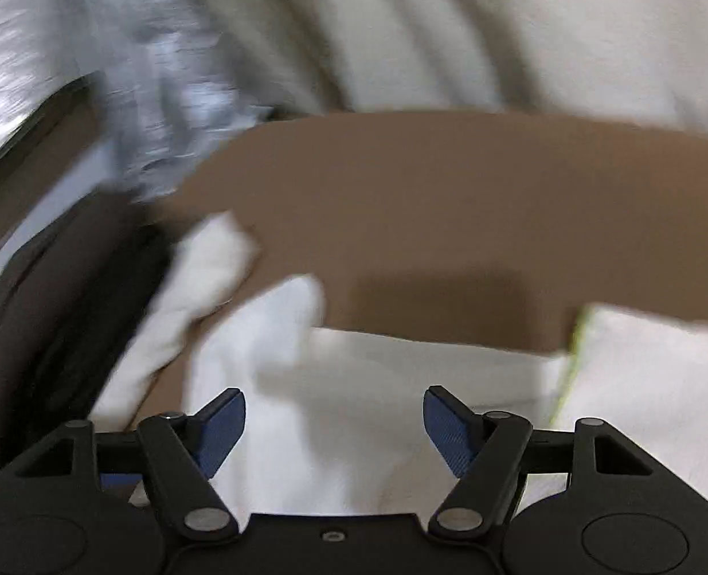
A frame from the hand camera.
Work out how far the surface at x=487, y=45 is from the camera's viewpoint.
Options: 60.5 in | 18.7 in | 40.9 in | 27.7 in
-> 18.7 in
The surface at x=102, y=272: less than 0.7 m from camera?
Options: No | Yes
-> Yes
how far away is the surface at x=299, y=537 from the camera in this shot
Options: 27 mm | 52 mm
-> 52 mm
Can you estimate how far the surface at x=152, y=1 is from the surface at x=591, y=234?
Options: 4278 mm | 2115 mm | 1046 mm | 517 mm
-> 1046 mm
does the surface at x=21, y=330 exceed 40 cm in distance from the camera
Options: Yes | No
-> No
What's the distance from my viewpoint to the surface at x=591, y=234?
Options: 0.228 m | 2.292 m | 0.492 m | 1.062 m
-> 0.228 m
